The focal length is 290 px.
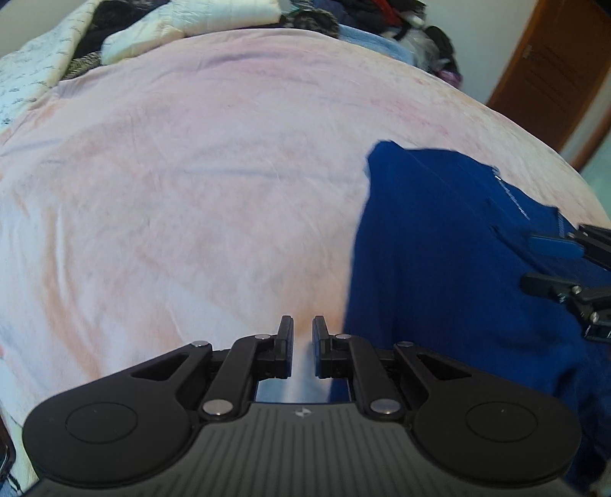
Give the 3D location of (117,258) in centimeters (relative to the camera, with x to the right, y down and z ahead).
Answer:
(-13.2, 0.3, 17.3)

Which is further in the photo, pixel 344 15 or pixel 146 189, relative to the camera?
pixel 344 15

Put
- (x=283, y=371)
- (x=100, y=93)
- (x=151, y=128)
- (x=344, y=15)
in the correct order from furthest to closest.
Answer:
1. (x=344, y=15)
2. (x=100, y=93)
3. (x=151, y=128)
4. (x=283, y=371)

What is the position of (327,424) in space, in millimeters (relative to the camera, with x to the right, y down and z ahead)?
(5, 37, 54)

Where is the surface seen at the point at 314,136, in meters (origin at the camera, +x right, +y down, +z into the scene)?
(0.014, -0.133, 0.304)

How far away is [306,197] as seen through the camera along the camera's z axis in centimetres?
24.7

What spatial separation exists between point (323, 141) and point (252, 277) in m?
0.189

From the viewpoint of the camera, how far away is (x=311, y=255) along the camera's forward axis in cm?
21.4

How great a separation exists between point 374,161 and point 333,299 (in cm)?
16.9

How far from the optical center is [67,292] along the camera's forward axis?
0.146m

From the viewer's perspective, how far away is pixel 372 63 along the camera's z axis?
0.551 meters

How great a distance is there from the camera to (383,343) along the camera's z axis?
18.1cm

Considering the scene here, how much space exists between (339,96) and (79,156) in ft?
1.176

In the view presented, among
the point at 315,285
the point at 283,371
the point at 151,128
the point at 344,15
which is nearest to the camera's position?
the point at 283,371

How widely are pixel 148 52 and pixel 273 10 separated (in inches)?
13.50

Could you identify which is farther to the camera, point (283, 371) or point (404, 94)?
point (404, 94)

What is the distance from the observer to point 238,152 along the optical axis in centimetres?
26.1

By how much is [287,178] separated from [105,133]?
0.708 ft

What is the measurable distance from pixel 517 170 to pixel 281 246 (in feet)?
1.686

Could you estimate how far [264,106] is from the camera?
0.322 metres

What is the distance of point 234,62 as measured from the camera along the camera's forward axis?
0.395 m

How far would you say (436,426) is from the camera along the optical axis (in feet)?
0.155

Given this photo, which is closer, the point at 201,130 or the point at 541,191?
the point at 201,130
